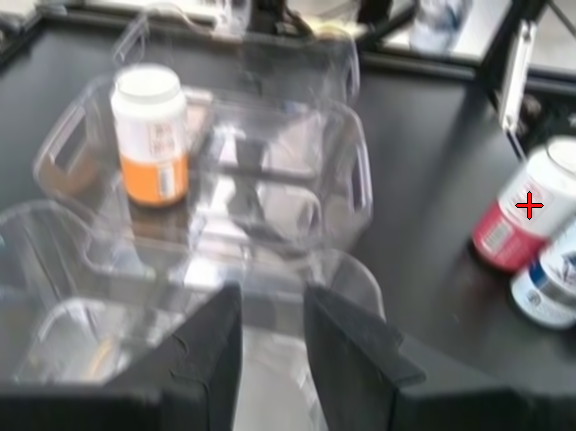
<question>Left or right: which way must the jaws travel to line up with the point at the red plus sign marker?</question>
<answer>Right.</answer>
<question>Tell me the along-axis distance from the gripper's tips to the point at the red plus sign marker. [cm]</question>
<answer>Approximately 24.9cm.</answer>
